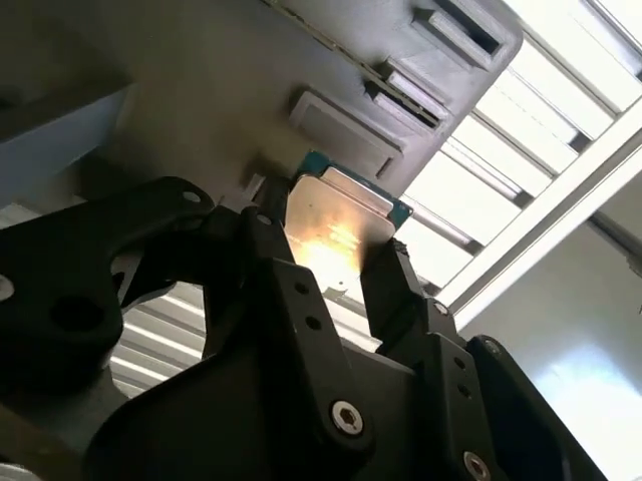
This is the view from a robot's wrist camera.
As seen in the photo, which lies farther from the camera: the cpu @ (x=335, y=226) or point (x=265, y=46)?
Point (x=265, y=46).

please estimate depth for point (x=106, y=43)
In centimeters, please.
17.7 centimeters.

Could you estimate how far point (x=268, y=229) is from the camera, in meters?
0.112 meters.

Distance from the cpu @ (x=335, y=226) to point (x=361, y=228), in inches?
0.4 inches.

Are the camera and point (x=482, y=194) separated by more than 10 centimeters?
Yes.

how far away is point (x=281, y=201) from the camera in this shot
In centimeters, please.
13.0 centimeters.

